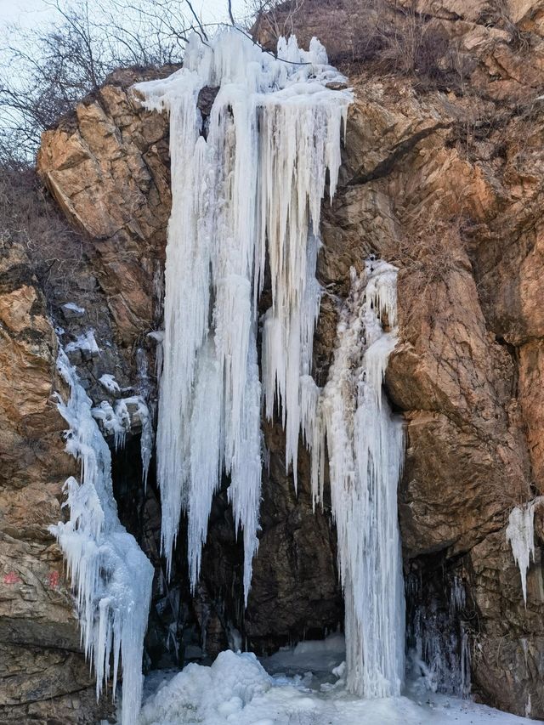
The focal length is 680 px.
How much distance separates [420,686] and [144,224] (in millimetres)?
7238

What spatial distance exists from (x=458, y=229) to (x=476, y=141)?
1248 millimetres

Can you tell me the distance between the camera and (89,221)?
9609mm

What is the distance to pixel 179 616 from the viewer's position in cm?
1050

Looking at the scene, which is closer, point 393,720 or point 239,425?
point 393,720

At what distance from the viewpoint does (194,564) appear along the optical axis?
358 inches

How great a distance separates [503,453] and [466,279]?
231 centimetres

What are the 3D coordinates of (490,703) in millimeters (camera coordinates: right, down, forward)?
(2641, 4129, 8250)

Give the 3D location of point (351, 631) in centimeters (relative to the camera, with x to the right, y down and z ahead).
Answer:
(99, 334, 845)

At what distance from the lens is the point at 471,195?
9016 mm

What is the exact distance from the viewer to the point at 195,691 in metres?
8.16

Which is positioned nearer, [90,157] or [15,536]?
[15,536]

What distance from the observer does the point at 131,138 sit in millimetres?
9734

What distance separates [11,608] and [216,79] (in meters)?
7.57

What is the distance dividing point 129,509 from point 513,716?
5.55 meters

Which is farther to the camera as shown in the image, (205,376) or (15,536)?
(205,376)

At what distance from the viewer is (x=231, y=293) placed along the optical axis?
30.0ft

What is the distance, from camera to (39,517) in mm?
7457

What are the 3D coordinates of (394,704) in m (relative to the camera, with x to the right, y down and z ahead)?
(1.39, 3.86, 7.70)

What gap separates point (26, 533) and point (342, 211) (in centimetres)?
580

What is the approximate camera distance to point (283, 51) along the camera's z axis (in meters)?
10.1
